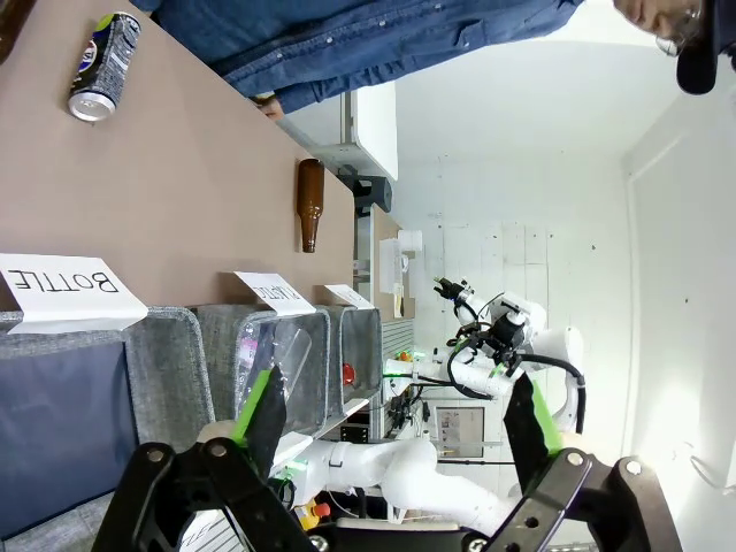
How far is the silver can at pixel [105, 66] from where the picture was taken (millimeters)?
314mm
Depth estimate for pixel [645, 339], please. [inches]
104.6in
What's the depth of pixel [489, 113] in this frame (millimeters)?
2732mm
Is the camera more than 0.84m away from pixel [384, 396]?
yes
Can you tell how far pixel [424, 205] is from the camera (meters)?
3.788m
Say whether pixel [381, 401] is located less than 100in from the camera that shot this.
yes
